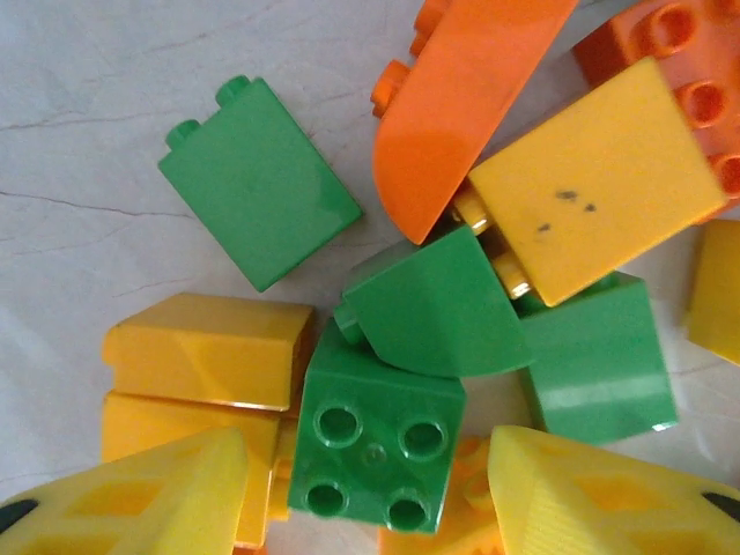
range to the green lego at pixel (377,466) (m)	0.087
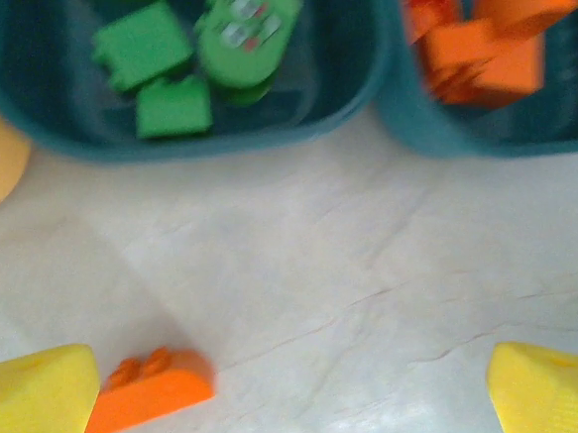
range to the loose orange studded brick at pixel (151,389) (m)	0.174
